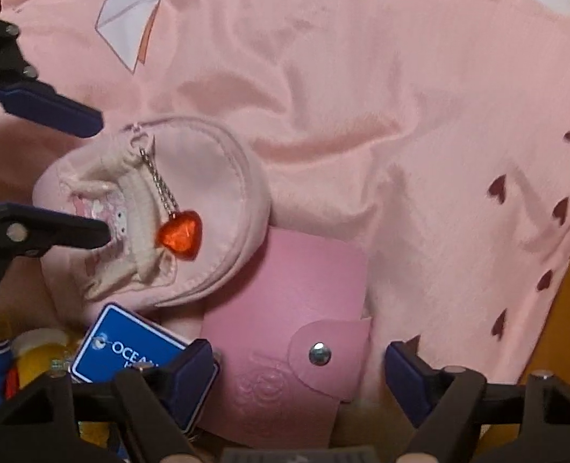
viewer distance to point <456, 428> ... 6.4 cm
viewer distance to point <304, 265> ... 17.6 cm
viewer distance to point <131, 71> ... 23.3 cm
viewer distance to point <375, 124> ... 19.3 cm
